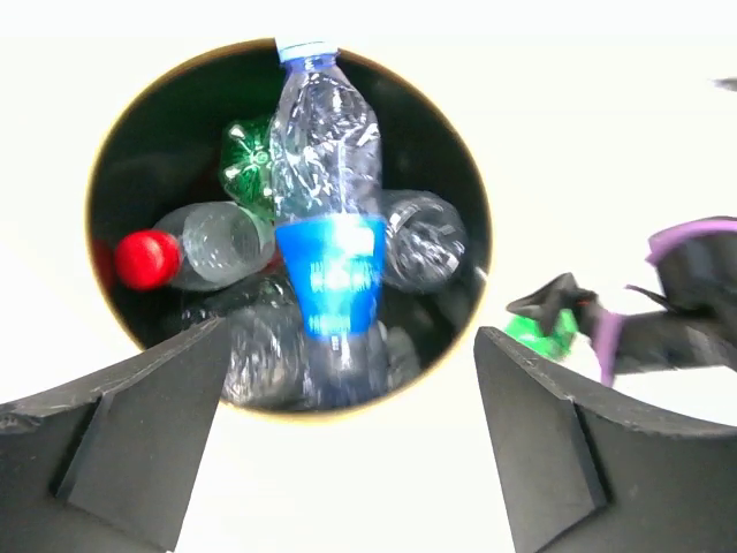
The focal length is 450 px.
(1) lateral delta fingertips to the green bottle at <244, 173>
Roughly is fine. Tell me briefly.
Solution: Roughly 76 mm left.
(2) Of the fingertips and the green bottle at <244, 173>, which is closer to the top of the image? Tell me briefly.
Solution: The green bottle at <244, 173> is closer to the top edge than the fingertips.
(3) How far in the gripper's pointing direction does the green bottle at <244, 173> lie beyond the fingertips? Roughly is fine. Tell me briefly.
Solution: The green bottle at <244, 173>: 158 mm.
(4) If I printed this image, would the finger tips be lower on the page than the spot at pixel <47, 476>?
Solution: No.
